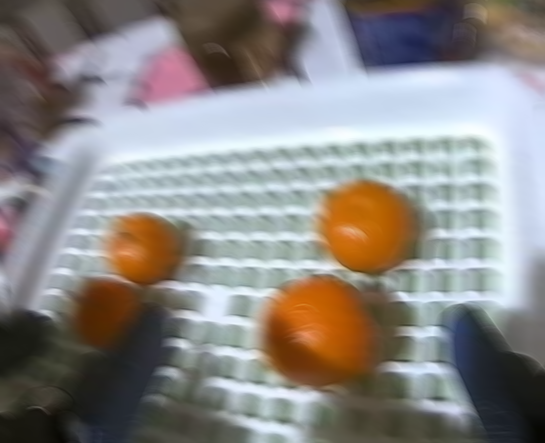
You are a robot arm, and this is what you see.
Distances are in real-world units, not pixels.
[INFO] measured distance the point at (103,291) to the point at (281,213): 10.3cm
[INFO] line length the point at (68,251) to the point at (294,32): 25.7cm
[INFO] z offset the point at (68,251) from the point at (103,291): 7.2cm
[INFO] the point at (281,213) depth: 23.7cm
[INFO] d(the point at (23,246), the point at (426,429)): 26.8cm
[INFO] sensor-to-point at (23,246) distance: 27.3cm
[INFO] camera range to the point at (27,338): 13.5cm
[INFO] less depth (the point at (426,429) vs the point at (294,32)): the point at (426,429)
